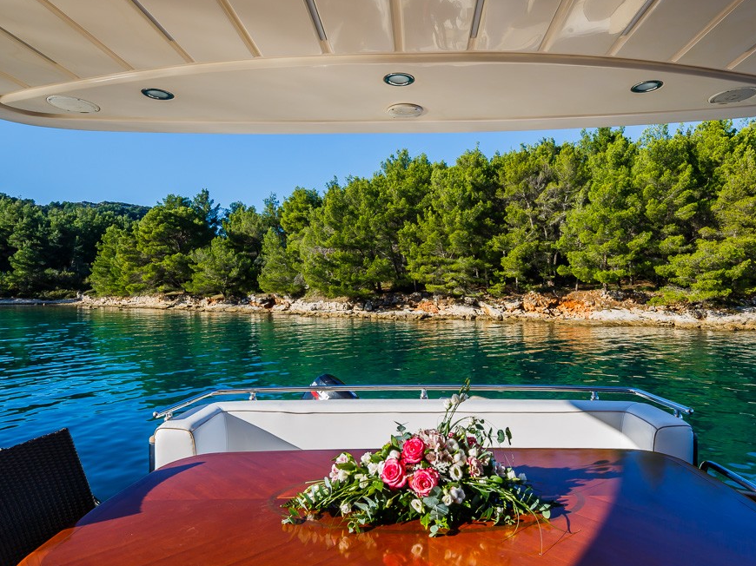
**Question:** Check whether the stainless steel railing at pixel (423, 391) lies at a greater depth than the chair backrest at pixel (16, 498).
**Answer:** yes

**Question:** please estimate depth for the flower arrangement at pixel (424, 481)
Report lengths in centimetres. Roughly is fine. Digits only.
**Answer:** 122

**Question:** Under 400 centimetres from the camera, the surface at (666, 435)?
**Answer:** yes

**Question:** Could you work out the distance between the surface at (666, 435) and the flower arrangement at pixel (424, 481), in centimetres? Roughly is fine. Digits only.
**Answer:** 105

